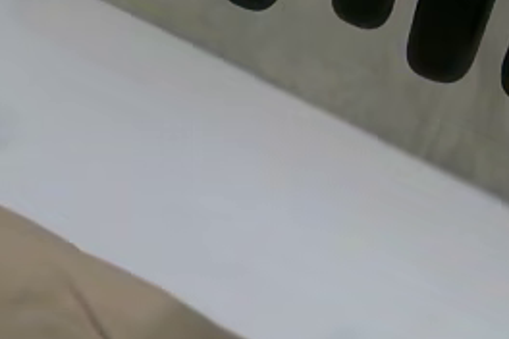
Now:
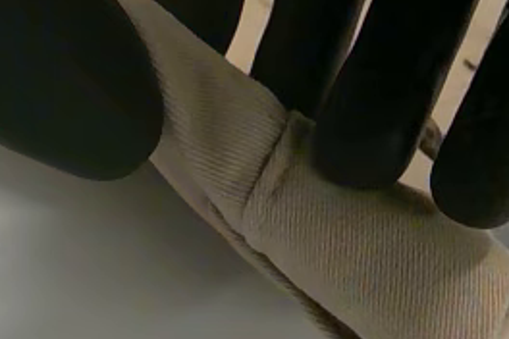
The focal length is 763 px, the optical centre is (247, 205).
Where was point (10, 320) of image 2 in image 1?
out of view
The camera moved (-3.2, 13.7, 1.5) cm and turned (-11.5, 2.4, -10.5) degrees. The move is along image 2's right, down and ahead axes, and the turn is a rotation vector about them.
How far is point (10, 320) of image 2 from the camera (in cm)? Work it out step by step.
Match in image 1: out of view, so can't triangulate
Estimated depth ≈ 15.0 cm
